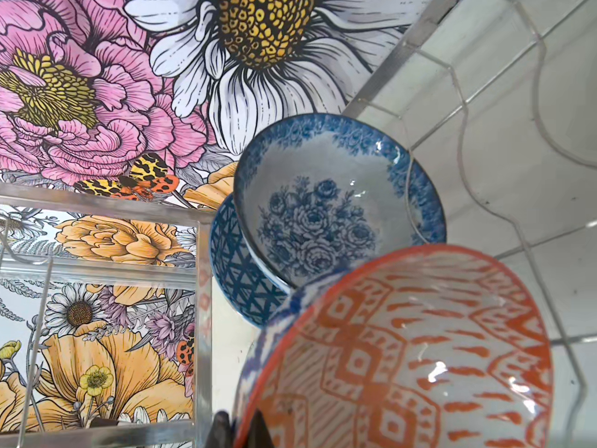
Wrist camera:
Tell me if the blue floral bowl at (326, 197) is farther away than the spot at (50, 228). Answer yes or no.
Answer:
No.
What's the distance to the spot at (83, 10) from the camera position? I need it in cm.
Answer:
Approx. 22.7 centimeters.
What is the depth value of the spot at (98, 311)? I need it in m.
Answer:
Approx. 0.632 meters.
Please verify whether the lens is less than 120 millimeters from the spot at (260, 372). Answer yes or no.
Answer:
Yes.
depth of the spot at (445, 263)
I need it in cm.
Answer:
Approx. 11.4 centimeters.
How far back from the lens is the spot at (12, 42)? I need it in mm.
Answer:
Approx. 233 millimeters.
